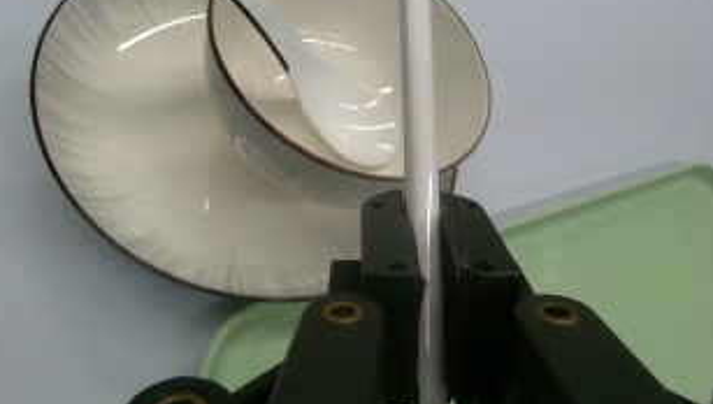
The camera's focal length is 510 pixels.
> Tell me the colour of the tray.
The tray is light green.
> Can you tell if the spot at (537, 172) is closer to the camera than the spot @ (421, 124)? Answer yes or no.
no
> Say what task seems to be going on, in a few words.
Handling tableware with a gripper
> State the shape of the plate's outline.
Round
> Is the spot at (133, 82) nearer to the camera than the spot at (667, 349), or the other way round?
the spot at (133, 82)
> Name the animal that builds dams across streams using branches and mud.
Beavers build dams across streams using branches and mud.
